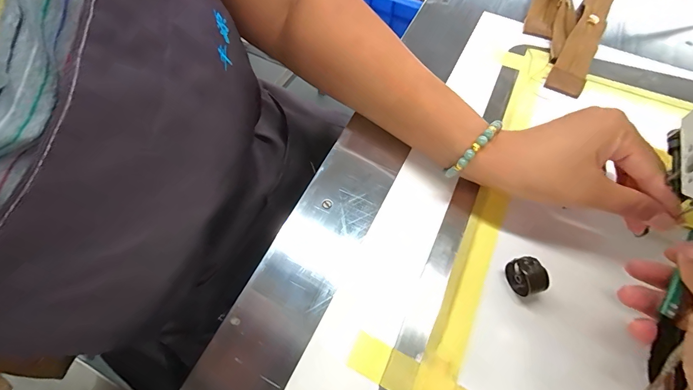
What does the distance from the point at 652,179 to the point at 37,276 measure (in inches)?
13.91

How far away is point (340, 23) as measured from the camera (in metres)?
0.27

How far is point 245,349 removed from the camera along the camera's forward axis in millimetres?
228

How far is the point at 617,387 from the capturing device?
8.89 inches

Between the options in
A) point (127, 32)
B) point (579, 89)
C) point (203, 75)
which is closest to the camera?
point (127, 32)

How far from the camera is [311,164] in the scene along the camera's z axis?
404mm

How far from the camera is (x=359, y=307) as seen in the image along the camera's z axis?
0.24 meters

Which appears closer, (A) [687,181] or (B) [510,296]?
(A) [687,181]

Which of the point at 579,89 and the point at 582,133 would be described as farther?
the point at 579,89

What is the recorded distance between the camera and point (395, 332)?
236 mm

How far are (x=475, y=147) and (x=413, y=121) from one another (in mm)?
51

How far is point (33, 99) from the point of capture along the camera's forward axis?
0.488ft

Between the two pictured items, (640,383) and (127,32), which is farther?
(640,383)

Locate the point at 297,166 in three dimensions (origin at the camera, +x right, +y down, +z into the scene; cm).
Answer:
(-5.8, -3.4, 39.6)

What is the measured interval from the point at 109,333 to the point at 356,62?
24.8 cm

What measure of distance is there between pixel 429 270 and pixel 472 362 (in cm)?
6.5

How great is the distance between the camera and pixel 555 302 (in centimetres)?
25.1

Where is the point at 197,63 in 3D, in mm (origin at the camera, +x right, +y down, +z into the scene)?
(-87, -76, 191)

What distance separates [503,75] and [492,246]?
0.650 feet

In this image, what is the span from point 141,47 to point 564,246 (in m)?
0.31

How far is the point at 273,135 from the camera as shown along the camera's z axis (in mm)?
369

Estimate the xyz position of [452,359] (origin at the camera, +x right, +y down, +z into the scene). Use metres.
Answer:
(0.070, 0.109, 0.228)

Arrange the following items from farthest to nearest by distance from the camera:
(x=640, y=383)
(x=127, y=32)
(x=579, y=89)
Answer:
(x=579, y=89), (x=640, y=383), (x=127, y=32)
